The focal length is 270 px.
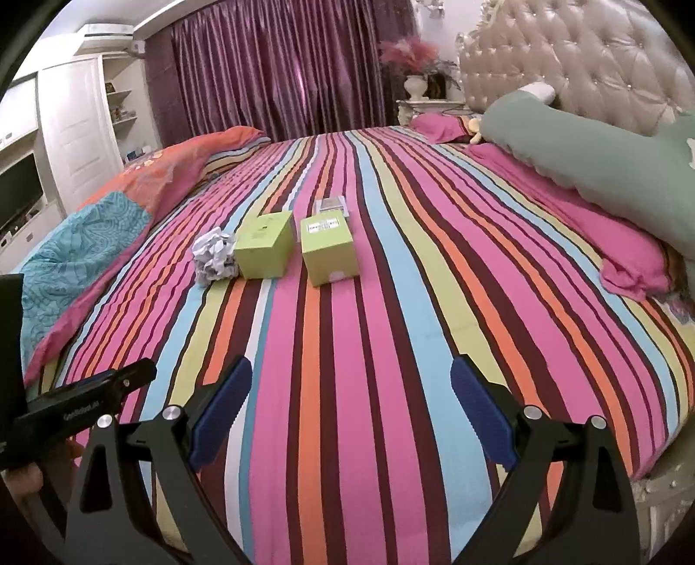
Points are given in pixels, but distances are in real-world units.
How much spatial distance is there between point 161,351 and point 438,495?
310 millimetres

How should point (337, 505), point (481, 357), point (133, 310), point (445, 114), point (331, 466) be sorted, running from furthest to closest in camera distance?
point (445, 114) > point (133, 310) > point (481, 357) > point (331, 466) > point (337, 505)

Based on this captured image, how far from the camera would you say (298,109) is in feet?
7.125

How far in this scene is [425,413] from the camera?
0.175m

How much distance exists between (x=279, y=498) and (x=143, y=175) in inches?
33.83

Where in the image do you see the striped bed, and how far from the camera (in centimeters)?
(391,330), 24.0 centimeters

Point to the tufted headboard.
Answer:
(586, 56)

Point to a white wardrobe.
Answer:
(78, 130)

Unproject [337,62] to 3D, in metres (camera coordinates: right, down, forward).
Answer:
(-0.148, -2.120, 1.889)

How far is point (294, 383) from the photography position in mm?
208

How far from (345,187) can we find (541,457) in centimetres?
55.1

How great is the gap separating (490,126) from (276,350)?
831mm

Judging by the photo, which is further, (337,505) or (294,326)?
(294,326)

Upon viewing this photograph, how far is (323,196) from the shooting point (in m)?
0.507

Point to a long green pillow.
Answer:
(608, 161)

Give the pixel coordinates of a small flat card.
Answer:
(332, 204)

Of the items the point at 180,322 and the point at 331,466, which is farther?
the point at 180,322

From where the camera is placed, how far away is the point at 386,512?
0.124 meters

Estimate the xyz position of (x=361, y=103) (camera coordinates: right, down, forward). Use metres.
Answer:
(0.086, -1.769, 2.164)

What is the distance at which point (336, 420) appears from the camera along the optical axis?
0.591ft

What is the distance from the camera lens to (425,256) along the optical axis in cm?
31.8

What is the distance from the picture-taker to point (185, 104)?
1.942 meters
